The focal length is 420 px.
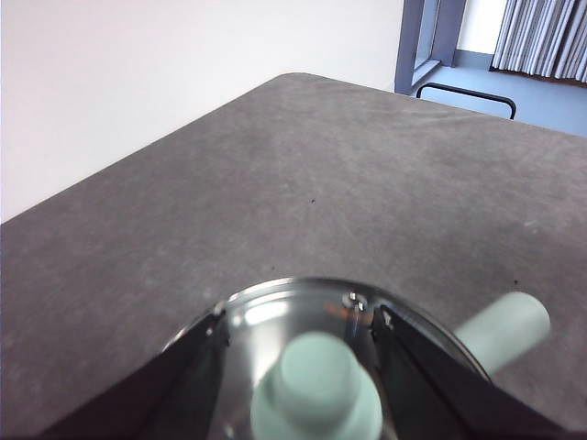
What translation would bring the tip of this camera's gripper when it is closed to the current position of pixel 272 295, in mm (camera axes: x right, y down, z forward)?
(-15, 15, 96)

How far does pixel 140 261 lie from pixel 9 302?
4.92 inches

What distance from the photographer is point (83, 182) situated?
0.57 meters

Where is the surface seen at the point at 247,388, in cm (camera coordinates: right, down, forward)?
(-2.6, 8.1, 20.1)

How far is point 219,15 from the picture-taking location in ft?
2.26

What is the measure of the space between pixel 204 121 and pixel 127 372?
473 millimetres

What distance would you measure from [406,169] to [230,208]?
0.26 meters

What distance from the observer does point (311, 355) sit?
0.496 ft

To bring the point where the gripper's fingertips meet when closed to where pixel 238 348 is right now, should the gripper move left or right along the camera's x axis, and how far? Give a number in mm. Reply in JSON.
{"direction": "left", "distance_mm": 31}

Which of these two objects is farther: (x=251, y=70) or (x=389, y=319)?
(x=251, y=70)

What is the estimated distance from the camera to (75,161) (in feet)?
1.84

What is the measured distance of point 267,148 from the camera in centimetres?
64.3

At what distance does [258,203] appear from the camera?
0.53 m

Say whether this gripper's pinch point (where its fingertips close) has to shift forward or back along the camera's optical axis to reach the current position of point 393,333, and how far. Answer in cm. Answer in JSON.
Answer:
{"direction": "back", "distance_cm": 3.3}

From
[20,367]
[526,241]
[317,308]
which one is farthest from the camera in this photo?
[526,241]

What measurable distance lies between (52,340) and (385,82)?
1294 mm

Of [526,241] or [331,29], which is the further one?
[331,29]

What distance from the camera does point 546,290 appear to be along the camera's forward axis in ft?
1.38

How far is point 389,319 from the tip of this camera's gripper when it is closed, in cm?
3.4

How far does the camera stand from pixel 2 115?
0.46 meters

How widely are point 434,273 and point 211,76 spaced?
0.51 metres

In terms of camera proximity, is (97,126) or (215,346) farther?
(97,126)

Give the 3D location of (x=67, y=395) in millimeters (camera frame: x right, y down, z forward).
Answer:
(-186, 140, 334)

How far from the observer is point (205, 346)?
0.324ft

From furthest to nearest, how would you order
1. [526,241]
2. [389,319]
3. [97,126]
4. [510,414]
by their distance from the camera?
[97,126] > [526,241] > [389,319] > [510,414]

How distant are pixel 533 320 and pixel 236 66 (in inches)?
26.48

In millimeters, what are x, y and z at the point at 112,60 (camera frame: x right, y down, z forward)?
(-250, -212, 556)
